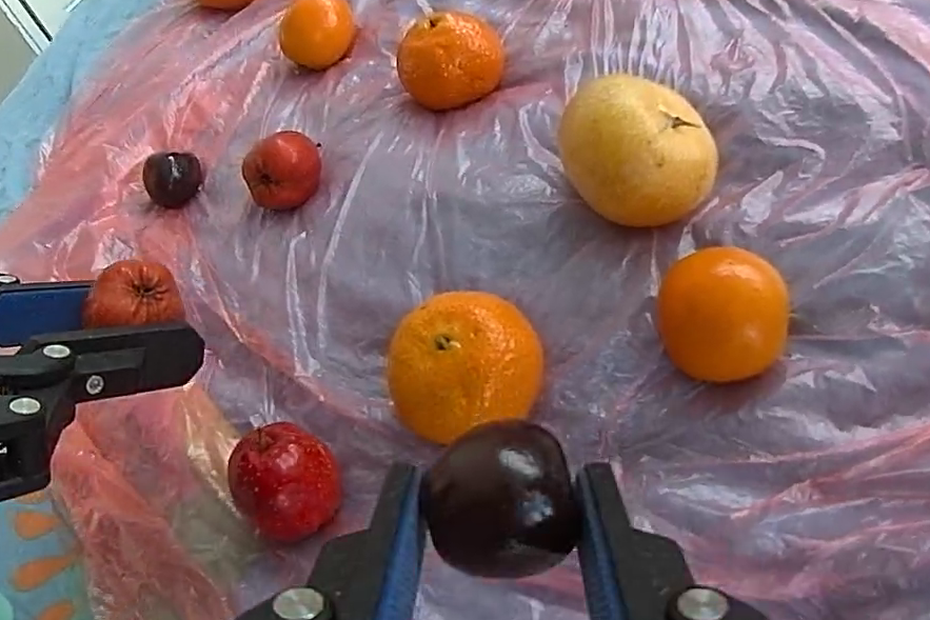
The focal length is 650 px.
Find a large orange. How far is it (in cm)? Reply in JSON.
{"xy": [466, 360], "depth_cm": 17.4}
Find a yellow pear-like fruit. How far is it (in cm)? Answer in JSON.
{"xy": [635, 146], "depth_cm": 18.7}
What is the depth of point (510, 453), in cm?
10.7
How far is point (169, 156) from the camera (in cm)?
27.3
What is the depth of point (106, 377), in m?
0.139
